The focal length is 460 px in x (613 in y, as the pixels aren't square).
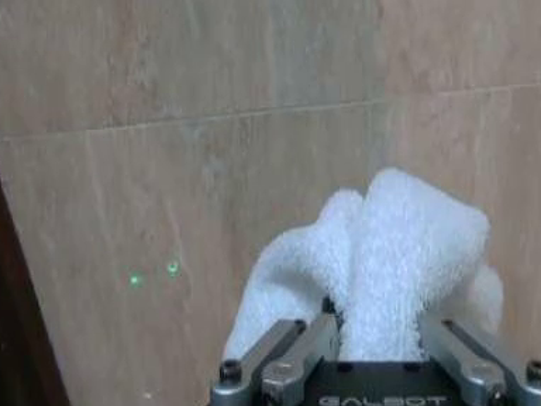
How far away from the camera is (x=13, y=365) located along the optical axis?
0.352m

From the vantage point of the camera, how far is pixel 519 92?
0.276 metres

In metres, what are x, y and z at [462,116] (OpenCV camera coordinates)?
(0.126, -0.042, 0.284)

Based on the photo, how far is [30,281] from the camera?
345 mm

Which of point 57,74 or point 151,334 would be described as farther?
point 151,334

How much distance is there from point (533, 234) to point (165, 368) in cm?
28.5

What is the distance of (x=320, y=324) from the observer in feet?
0.553

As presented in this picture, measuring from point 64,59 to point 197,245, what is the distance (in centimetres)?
11.8

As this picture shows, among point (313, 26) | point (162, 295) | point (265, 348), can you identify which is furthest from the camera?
point (162, 295)

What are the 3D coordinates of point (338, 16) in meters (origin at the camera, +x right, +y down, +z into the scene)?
(0.040, -0.083, 0.265)

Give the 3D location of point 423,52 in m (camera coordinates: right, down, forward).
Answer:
(0.094, -0.070, 0.270)

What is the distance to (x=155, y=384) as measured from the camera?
1.228 ft

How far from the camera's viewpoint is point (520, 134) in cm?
28.6

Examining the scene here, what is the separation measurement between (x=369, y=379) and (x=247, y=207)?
0.183 metres

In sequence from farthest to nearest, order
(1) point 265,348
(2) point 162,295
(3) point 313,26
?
(2) point 162,295 → (3) point 313,26 → (1) point 265,348

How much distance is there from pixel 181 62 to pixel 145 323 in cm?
15.1

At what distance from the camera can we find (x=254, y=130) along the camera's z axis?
294mm

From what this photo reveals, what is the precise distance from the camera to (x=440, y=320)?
16.4cm

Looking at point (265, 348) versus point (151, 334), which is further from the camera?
point (151, 334)

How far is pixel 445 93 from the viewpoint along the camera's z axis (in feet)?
0.915

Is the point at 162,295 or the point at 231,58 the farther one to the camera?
the point at 162,295

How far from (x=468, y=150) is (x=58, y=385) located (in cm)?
32.5

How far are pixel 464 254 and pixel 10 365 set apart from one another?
0.312m
